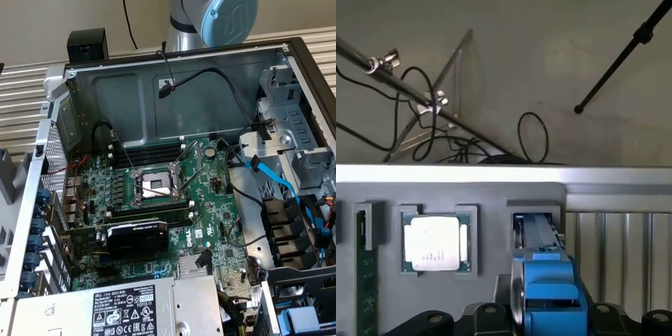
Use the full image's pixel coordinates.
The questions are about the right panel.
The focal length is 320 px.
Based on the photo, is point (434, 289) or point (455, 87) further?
point (455, 87)

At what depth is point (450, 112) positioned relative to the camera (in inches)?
43.02

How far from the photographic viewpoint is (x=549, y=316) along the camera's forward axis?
0.095 m

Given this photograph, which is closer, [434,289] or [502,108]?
[434,289]

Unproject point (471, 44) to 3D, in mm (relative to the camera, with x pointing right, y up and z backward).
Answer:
(-112, 432, -1101)

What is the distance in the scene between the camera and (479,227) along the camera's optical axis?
10.20 inches

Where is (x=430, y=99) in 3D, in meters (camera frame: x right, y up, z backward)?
(-0.167, 0.157, -0.729)

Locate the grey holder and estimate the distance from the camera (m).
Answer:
[338,305], 0.264 m

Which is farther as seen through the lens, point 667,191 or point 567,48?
point 567,48

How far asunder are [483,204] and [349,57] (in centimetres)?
27.7

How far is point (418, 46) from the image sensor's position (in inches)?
43.70

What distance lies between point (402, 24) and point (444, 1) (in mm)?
169

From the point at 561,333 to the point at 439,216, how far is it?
168 millimetres

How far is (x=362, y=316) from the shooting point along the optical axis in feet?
0.806

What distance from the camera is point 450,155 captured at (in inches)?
40.86

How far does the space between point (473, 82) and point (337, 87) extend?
48.0 cm

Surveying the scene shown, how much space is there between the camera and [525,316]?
9.6 cm

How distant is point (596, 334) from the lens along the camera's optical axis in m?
0.087

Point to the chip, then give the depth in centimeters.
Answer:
(432, 241), 24.8 centimeters
